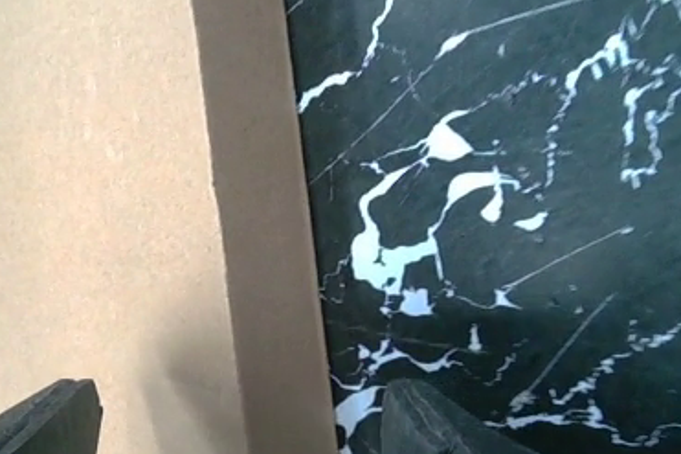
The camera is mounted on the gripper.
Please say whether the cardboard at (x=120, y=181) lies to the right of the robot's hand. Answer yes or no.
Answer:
No
